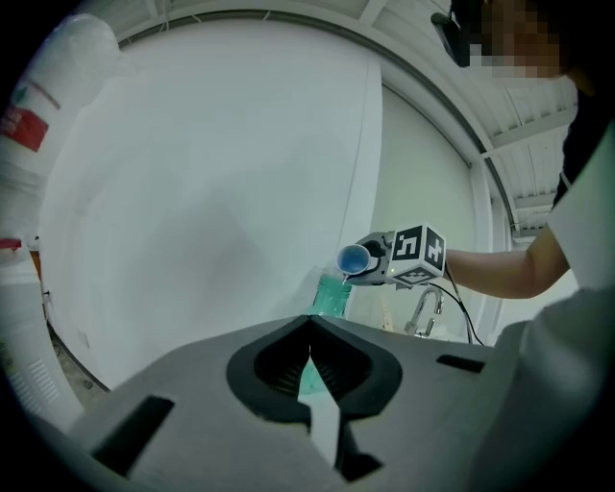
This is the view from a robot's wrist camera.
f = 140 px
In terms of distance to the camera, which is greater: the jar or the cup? the cup
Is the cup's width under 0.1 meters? yes
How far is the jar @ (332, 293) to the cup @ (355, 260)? approx. 0.103 meters
